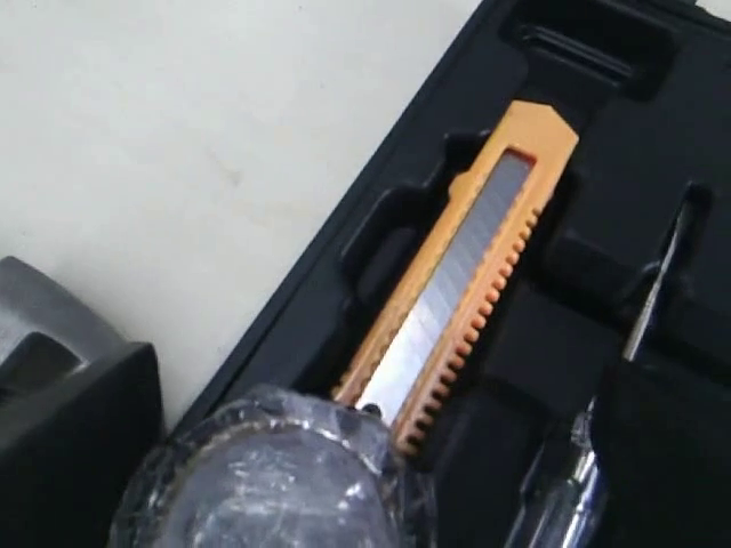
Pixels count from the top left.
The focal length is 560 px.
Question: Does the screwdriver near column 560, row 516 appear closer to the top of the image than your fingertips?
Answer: No

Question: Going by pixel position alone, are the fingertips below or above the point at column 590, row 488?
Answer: Above

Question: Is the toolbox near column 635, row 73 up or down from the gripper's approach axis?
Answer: Up

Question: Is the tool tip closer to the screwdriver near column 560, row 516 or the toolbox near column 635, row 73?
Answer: The screwdriver

